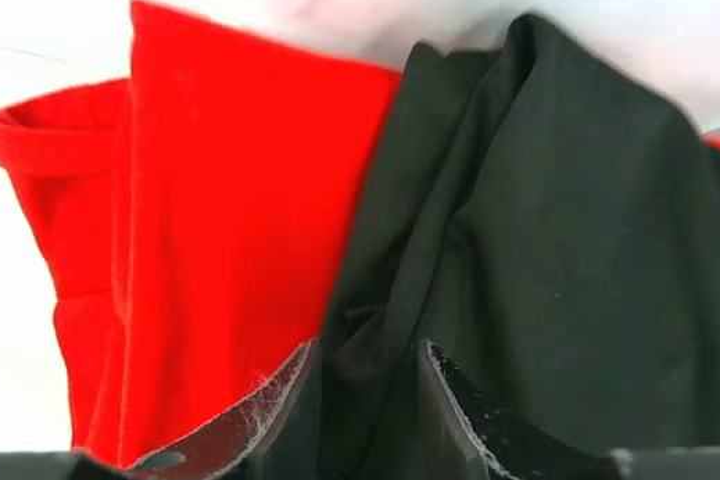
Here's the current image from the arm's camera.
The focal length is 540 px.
fingertip distance (the black cloth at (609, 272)): 3.2 inches
